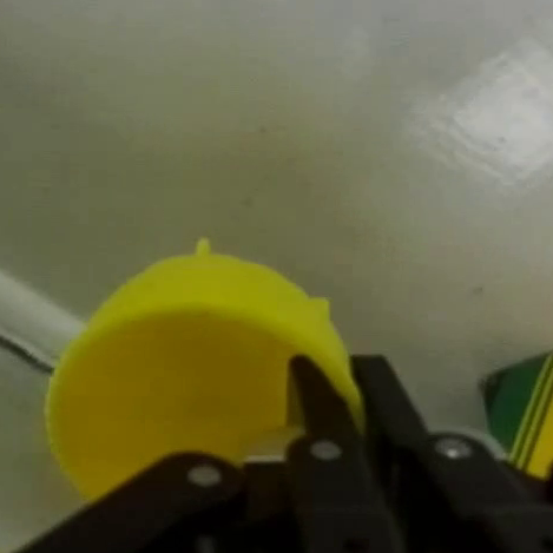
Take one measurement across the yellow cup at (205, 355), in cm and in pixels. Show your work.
Actual span ≈ 5.9 cm
Opposite edges: (44, 404), (331, 317)
Span in the image = √((331 - 44)² + (404 - 317)²) = 300 px
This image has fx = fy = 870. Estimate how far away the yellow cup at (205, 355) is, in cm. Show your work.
Depth = focal length · actual span / span in the image = 870 · 5.9 / 300 = 17.1 cm
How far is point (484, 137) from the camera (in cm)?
18.7
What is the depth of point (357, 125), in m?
0.189
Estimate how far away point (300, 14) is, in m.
0.176
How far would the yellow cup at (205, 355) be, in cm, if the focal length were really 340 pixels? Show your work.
Depth = focal length · actual span / span in the image = 340 · 5.9 / 300 = 6.7 cm
